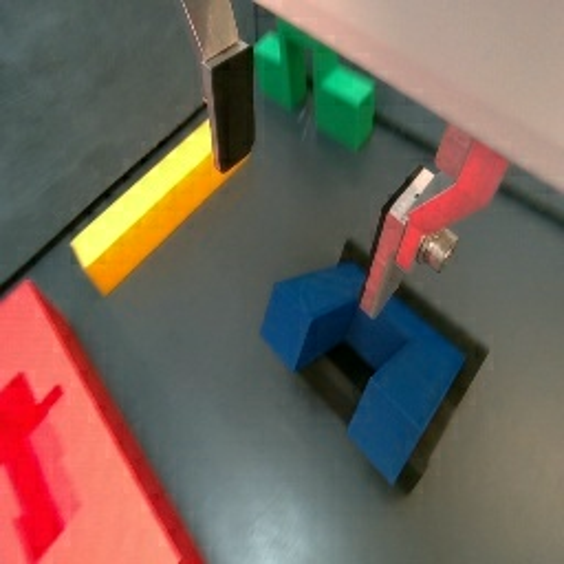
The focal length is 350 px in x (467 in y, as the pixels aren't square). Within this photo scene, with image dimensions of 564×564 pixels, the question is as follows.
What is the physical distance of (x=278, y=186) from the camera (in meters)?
0.378

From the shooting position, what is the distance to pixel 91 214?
406 millimetres

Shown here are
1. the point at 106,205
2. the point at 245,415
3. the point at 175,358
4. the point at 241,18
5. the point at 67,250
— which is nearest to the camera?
the point at 245,415

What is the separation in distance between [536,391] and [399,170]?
0.196 metres

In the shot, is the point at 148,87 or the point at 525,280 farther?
the point at 148,87

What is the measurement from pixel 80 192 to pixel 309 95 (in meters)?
0.290

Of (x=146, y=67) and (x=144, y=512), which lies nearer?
(x=144, y=512)

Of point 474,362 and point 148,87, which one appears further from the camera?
point 148,87

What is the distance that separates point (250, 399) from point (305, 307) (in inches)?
4.16

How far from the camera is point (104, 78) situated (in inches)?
15.78

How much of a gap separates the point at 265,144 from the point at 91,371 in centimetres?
26.1

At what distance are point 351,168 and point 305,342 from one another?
21.9 centimetres

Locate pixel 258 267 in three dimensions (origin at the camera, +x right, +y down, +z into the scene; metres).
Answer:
(-0.016, -0.012, 0.335)

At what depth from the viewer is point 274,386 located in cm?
28.1

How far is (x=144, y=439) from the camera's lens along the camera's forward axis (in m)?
0.278

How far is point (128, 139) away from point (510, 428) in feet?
1.433

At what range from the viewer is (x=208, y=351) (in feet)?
0.996

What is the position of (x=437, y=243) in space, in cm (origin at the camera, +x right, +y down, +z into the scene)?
(5.7, -1.1, 12.1)

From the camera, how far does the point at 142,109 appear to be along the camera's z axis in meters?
0.420

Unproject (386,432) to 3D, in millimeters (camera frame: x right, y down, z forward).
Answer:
(56, 56, 173)

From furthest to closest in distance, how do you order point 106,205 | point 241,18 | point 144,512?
point 241,18, point 106,205, point 144,512

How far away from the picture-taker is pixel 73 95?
1.273 ft

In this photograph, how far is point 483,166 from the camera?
0.077m
